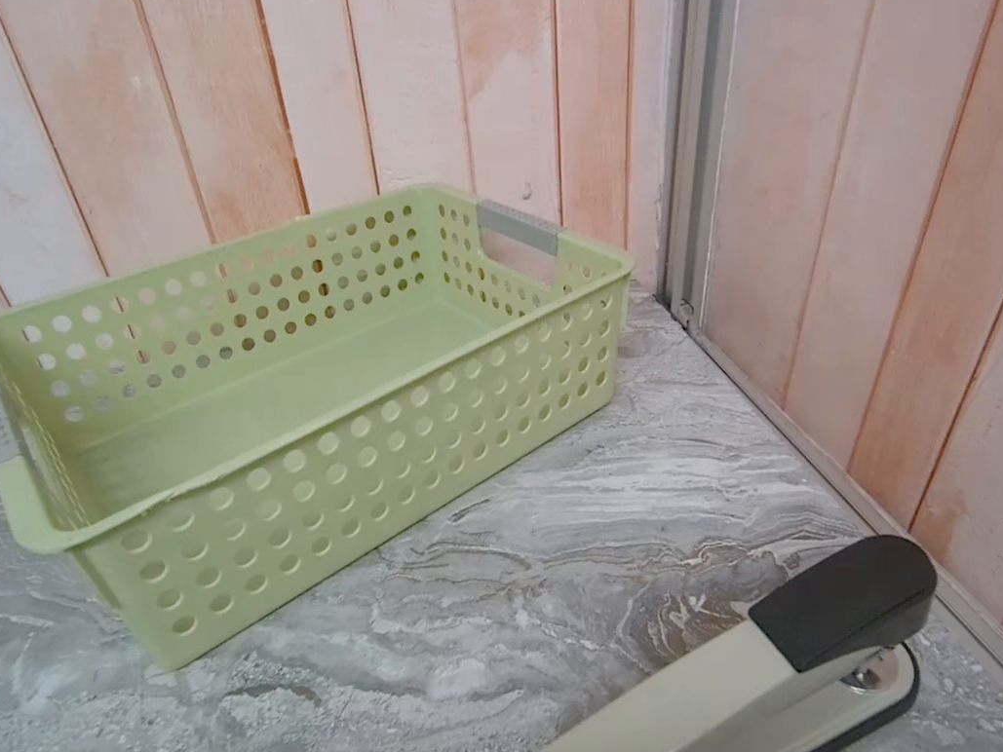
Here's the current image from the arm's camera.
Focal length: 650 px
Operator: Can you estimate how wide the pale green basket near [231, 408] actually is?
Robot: I'd put it at 27.4 centimeters.
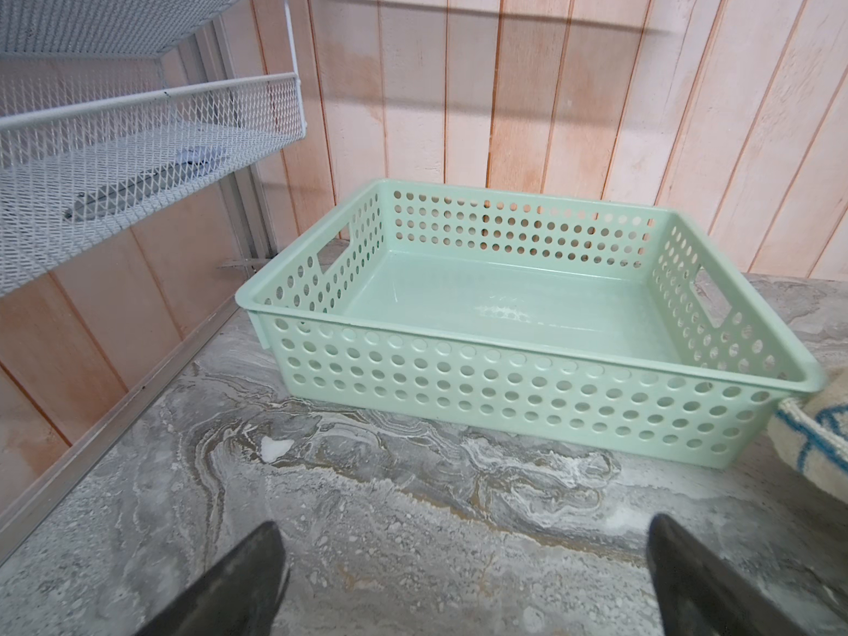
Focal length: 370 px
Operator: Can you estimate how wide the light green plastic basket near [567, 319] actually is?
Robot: I'd put it at 34.0 centimeters.
